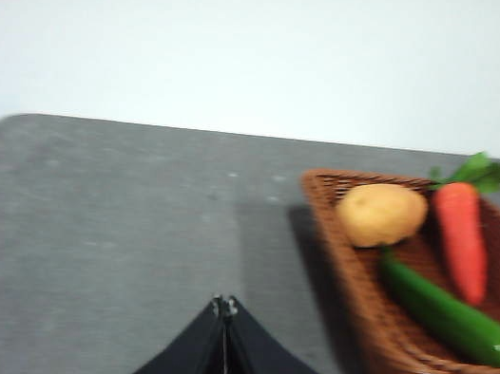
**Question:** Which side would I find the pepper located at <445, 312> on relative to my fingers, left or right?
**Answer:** right

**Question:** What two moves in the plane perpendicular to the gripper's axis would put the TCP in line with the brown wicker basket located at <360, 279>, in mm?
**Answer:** 91 mm to the right / 64 mm down

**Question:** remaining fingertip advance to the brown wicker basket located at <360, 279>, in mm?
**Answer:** 142 mm

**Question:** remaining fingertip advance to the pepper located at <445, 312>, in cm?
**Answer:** 15.5 cm

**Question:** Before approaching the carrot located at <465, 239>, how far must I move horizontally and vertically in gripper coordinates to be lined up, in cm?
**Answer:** 21.7 cm to the right / 7.9 cm down

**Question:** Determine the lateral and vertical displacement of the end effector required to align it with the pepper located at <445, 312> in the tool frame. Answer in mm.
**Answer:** 158 mm to the right / 97 mm down

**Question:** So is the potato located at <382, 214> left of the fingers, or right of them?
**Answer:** right

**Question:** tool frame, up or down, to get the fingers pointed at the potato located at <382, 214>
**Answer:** down

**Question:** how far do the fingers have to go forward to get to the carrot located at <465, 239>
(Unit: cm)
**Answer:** 24.7 cm

